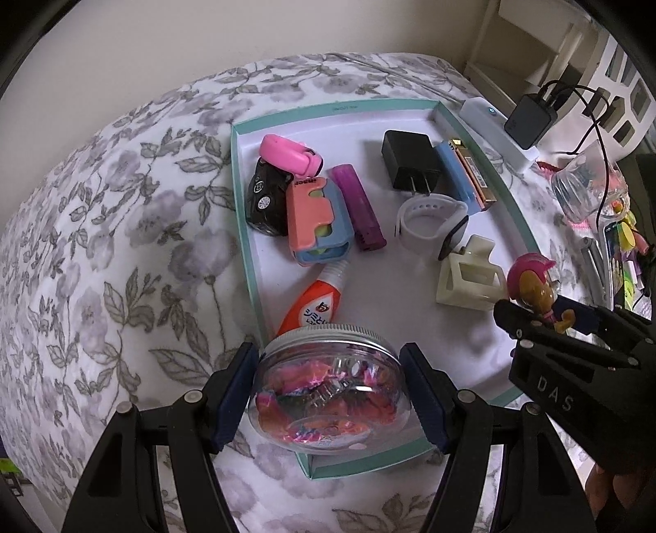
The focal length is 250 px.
### Depth-wise, which is further back, the pink watch located at (287, 154) or the surface at (286, 95)?
The more distant is the surface at (286, 95).

### Depth-wise, which is further back, the teal-rimmed tray located at (242, 197) or the orange bottle located at (312, 308)?
The more distant is the teal-rimmed tray.

### Depth-wise, which is further back, the black toy car located at (265, 197) or the surface at (434, 94)?
The more distant is the surface at (434, 94).

### Depth-wise, which is further back, the surface at (266, 186) or the white watch located at (431, 217)?
The more distant is the white watch located at (431, 217).

